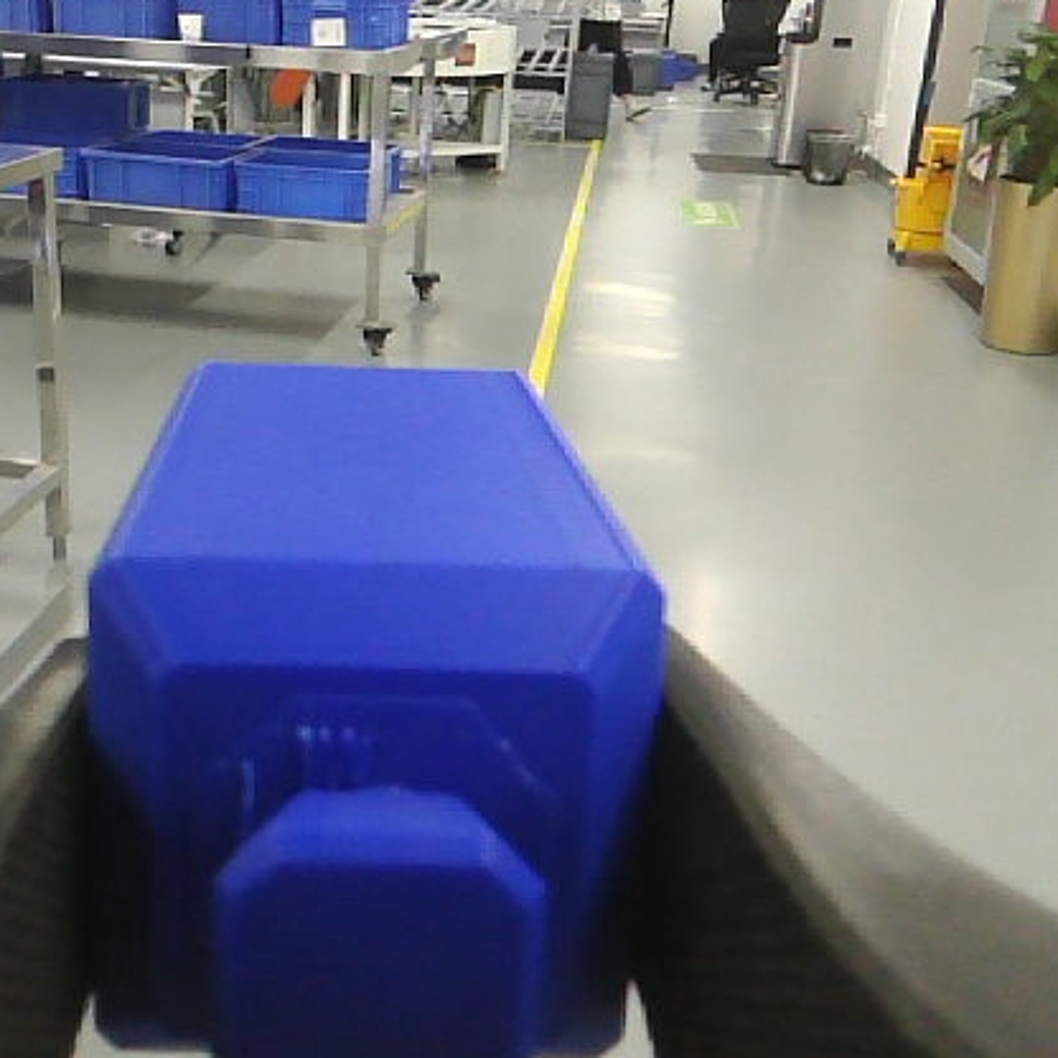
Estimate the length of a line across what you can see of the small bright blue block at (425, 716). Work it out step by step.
True size: about 4.4 cm
Endpoints: (87, 707), (657, 723)
Apparent size = sqrt((657 - 87)^2 + (723 - 707)^2) = 570 px
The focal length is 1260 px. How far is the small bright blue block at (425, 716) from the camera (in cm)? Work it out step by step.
Distance from the camera = focal length * true size / apparent size = 1260 * 4.4 / 570 = 9.7 cm
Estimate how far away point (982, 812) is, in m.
1.77
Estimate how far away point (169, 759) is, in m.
0.09
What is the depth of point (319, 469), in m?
0.12
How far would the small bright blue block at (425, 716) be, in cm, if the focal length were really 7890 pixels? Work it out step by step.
Distance from the camera = focal length * true size / apparent size = 7890 * 4.4 / 570 = 60.9 cm
